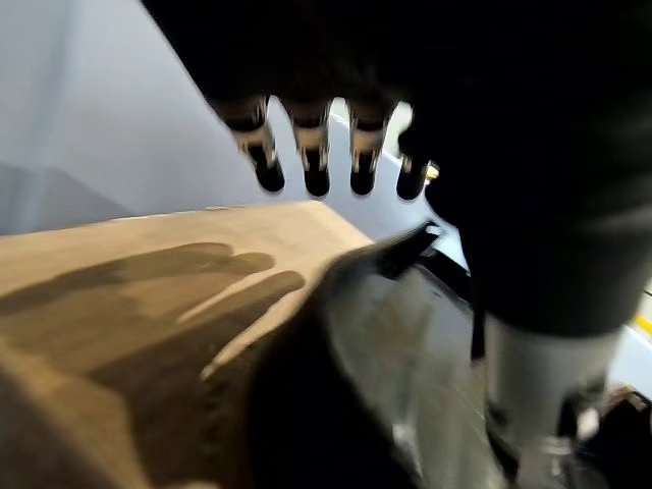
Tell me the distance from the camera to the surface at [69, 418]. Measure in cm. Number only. 10.7
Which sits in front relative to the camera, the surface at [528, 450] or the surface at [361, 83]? surface at [361, 83]
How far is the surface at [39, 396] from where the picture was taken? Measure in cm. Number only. 10.8
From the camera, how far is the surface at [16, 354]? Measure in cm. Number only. 11.6
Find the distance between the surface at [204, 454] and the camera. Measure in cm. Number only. 11.2
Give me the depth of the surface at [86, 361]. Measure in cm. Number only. 12.5
